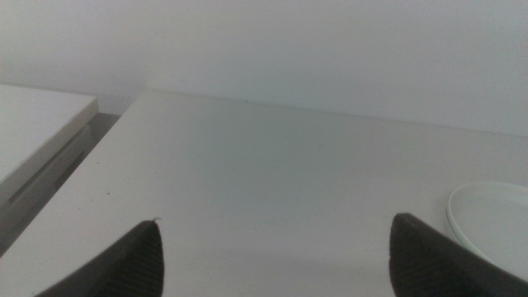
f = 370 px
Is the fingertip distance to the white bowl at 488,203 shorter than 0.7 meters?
yes
